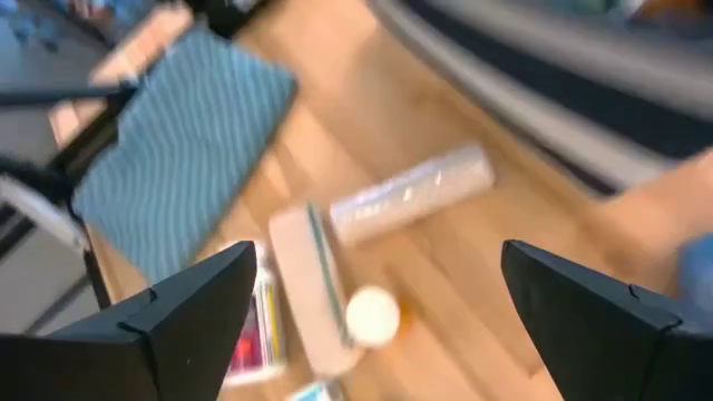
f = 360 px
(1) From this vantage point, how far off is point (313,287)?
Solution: Point (313,287) sits about 34.5 centimeters away.
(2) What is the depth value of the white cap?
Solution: About 30.0 centimeters from the camera.
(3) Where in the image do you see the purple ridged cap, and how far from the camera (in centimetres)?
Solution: I don't see any purple ridged cap in this image.
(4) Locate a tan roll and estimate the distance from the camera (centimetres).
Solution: (306,283), 34.9 centimeters
